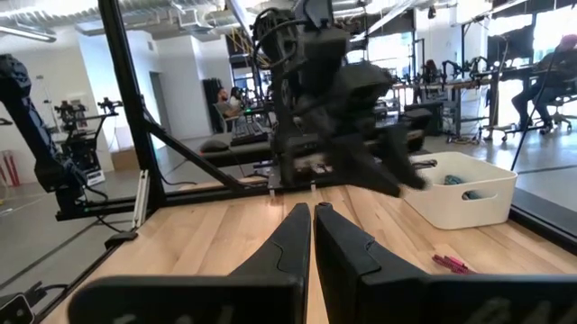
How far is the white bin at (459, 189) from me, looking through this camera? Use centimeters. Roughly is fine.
46

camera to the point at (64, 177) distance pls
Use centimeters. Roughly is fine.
72

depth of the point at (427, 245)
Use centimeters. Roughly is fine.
45

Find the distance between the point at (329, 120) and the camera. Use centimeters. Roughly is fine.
34

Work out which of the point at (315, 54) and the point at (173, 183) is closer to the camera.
point at (315, 54)

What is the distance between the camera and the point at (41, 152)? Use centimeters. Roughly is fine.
68

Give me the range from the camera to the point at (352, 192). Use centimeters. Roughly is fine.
70

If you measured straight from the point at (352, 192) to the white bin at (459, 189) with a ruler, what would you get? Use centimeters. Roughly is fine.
27

